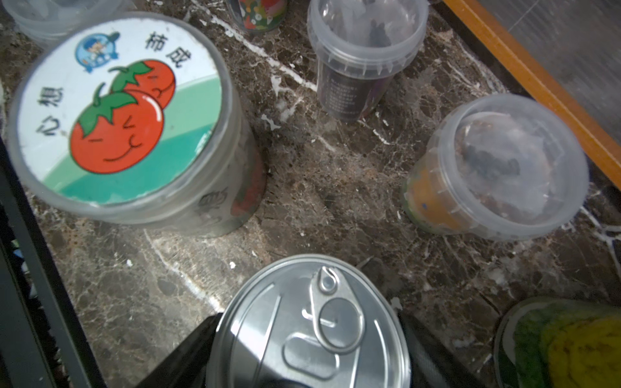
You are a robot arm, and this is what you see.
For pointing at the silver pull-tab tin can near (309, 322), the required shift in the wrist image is up.
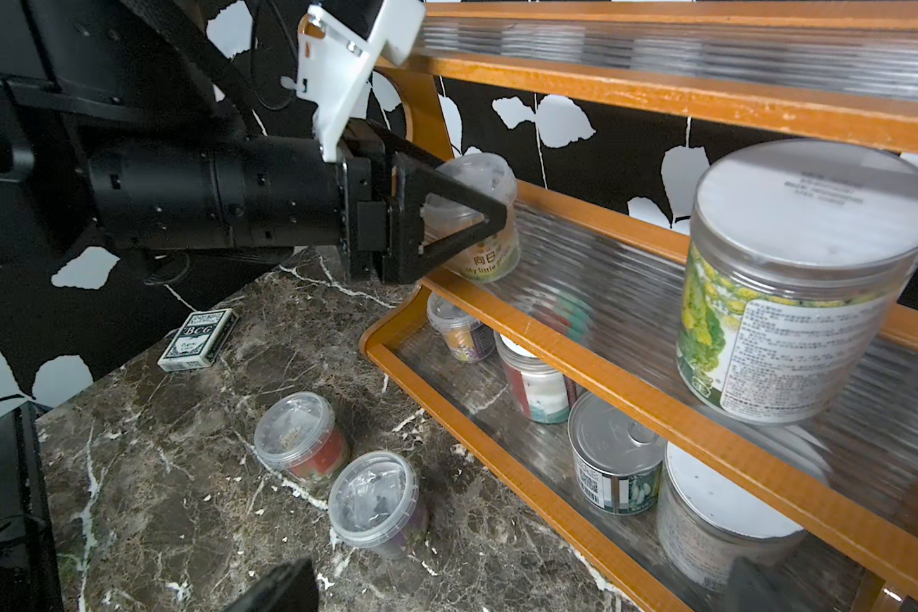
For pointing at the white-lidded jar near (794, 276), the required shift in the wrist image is up.
